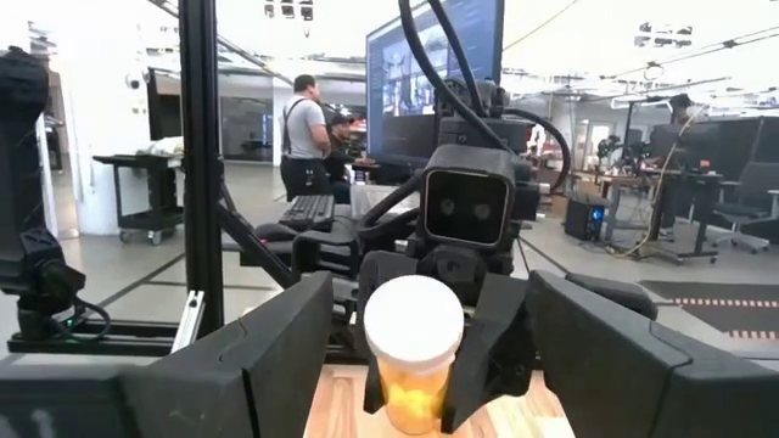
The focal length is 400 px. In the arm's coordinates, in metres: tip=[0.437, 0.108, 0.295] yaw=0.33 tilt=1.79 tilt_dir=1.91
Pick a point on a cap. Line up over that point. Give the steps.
Cap: pixel (414, 319)
Where the gripper would land: (432, 291)
Gap right in the picture ≈ -0.005 m
Gap up in the picture ≈ -0.006 m
Picture right, in the arm's axes = (cos(yaw), sin(yaw)) = (cos(0.33), sin(0.33)) = (0.946, 0.324)
Picture up, in the arm's axes = (-sin(yaw), cos(yaw)) = (-0.324, 0.946)
Move = gap right × picture right + gap up × picture up = -0.005 × (0.946, 0.324) + (-0.006) × (-0.324, 0.946) = (-0.003, -0.007) m
Goal = tip + move = (0.437, 0.108) + (-0.003, -0.007) = (0.434, 0.101) m
Distance to move = √((-0.003)² + (-0.007)²) = 0.008 m
Lined up before moving (within 0.02 m)? 0.008 < 0.02, so yes
